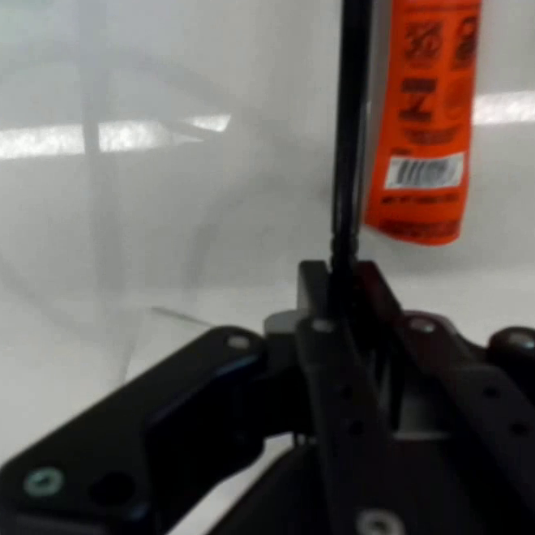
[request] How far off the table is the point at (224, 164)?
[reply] Its height is 0 mm.
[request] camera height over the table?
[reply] The camera is at 182 mm.
